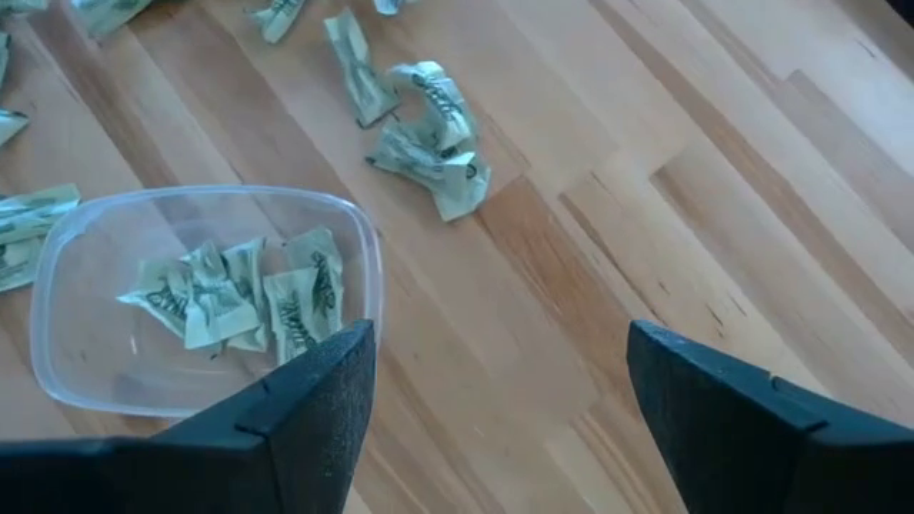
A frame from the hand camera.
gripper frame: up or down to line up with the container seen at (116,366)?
down

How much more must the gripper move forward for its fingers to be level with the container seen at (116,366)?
about 0.107 m

